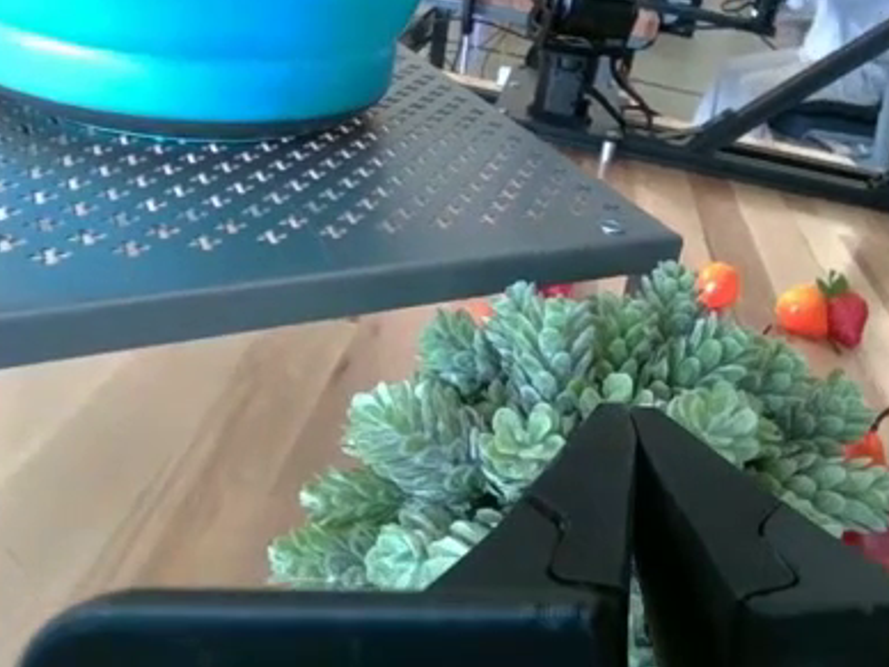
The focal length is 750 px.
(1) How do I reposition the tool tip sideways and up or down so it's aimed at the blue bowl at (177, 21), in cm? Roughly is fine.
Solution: Left 12 centimeters, then up 6 centimeters.
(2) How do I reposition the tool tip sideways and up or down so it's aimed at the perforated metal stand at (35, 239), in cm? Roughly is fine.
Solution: Left 14 centimeters, then up 1 centimeter.
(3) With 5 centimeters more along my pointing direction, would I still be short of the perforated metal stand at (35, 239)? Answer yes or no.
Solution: Yes.
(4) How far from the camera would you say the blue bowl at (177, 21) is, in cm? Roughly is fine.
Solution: About 20 centimeters.
